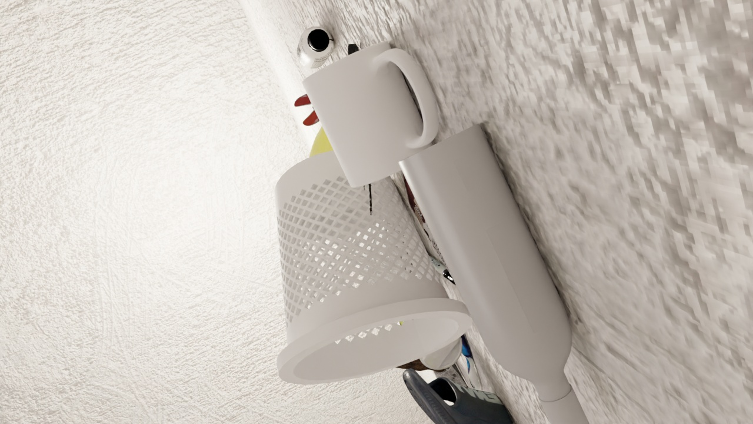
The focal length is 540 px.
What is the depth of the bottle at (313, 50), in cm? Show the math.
Edge pixels: (315, 26), (315, 68)
Actual size across the line of sight ≈ 5.0 cm
Size in pixels = 68 - 26 = 42 px
Distance = focal length × actual size / size in pixels = 540 × 5.0 / 42 = 64.3 cm
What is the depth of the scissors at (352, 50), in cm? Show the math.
Edge pixels: (353, 43), (369, 214)
Actual size across the line of sight ≈ 16.6 cm
Size in pixels = √((369 - 353)² + (214 - 43)²) = 172 px
Distance = focal length × actual size / size in pixels = 540 × 16.6 / 172 = 52.1 cm
